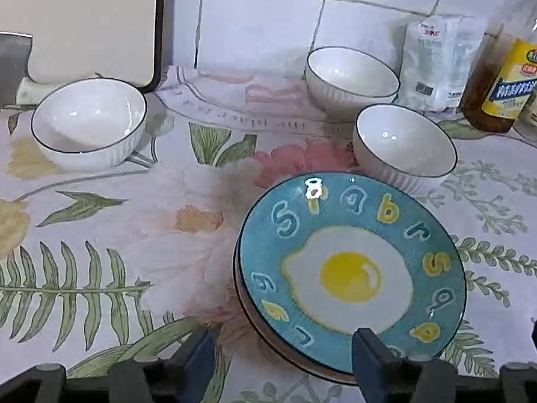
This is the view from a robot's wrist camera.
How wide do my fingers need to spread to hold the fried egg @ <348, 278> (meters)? My estimate is 0.109 m.
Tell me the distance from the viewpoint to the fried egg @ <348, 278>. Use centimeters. About 39.3 cm.
